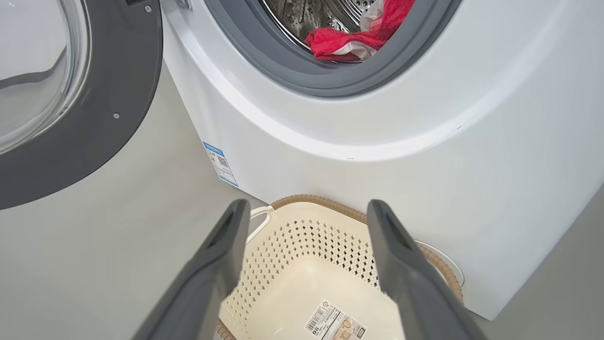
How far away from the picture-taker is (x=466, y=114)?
10.78 inches

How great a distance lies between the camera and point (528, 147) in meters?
0.246

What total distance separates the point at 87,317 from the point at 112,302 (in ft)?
0.159

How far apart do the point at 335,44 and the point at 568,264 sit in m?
0.537

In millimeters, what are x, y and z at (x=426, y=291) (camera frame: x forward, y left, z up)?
(69, -30, -29)

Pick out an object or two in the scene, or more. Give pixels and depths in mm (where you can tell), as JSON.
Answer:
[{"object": "clothes", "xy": [360, 37]}, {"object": "basket", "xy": [299, 202], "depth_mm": 491}]

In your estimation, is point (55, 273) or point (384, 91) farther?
point (55, 273)

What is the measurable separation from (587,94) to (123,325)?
69.8 cm

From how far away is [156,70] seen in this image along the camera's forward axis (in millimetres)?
451

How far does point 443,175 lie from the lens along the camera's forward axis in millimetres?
318

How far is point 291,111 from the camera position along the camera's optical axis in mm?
444

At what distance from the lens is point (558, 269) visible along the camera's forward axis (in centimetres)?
48.5

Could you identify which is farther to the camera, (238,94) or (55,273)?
(55,273)

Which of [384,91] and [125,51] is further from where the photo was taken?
[125,51]

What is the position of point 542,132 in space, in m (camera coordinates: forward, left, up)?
(0.233, -0.190, 0.030)

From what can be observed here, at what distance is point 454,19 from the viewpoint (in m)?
0.246

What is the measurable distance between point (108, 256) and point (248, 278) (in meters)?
0.385

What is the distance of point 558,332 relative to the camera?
1.360ft
